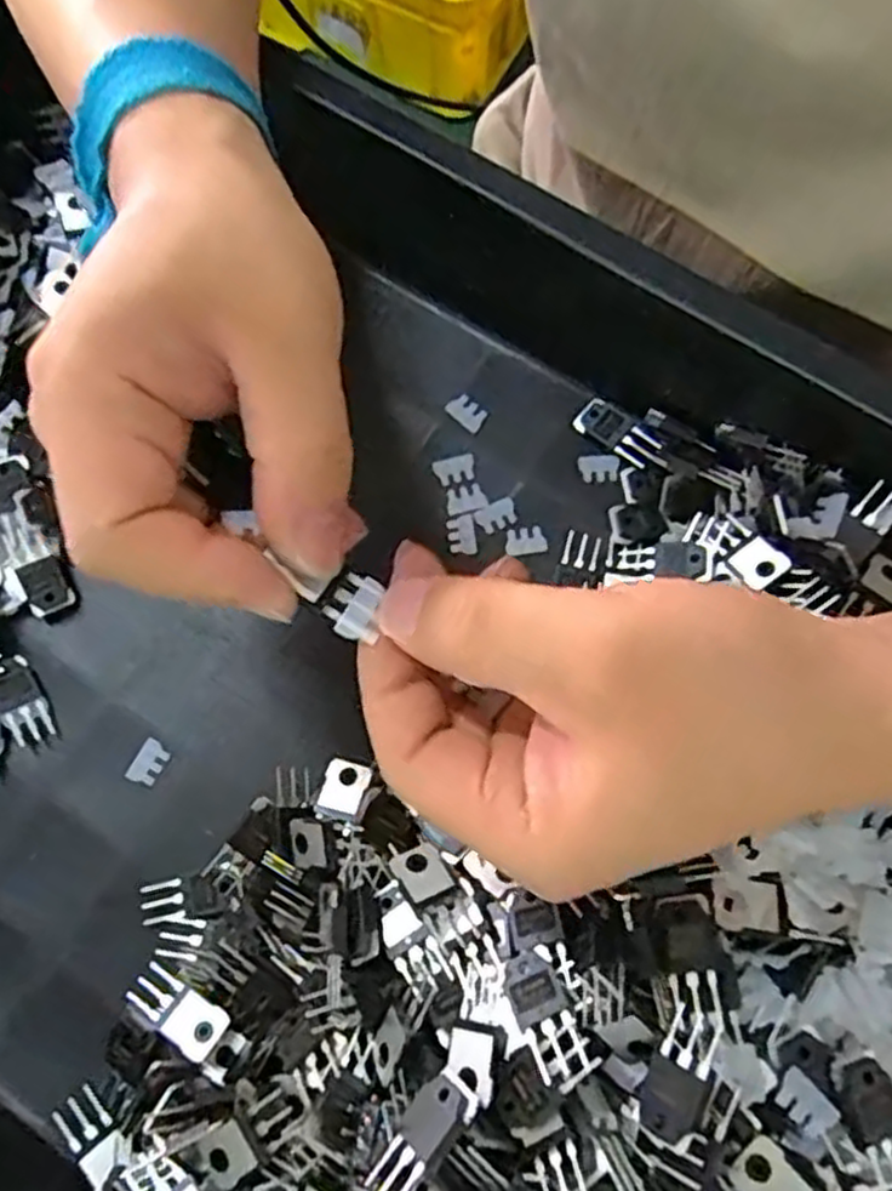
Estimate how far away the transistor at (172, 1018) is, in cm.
27.8
